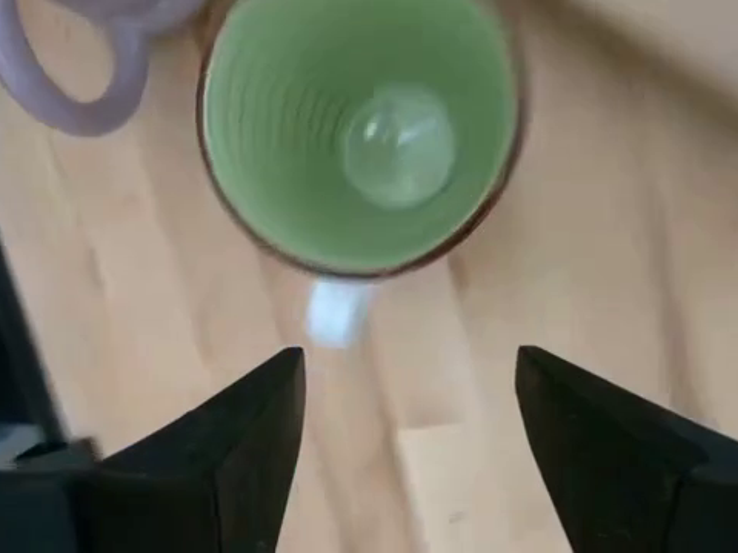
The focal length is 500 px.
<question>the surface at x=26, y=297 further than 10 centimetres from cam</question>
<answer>yes</answer>
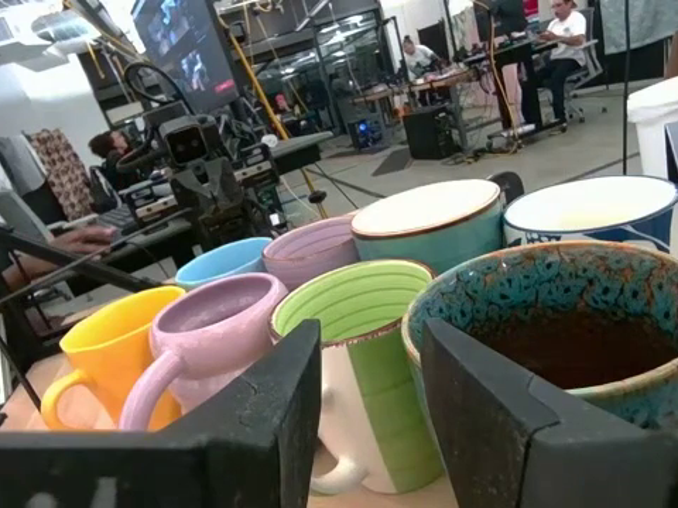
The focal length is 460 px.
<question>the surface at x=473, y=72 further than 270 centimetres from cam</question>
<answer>yes</answer>
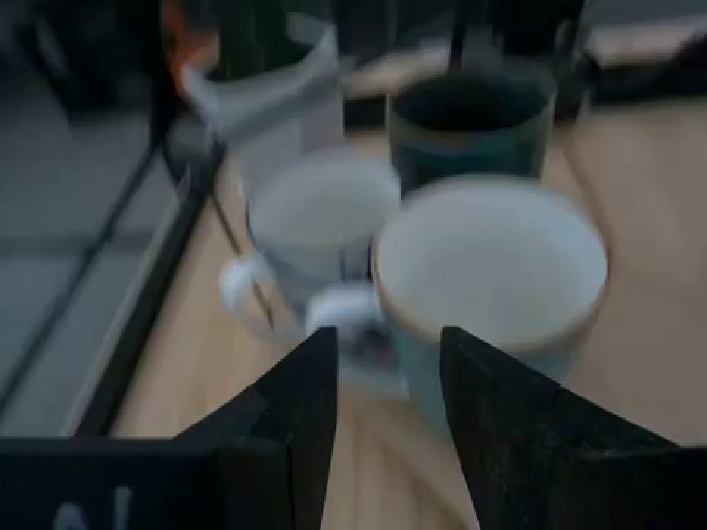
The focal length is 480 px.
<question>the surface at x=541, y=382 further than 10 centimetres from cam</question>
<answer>no</answer>
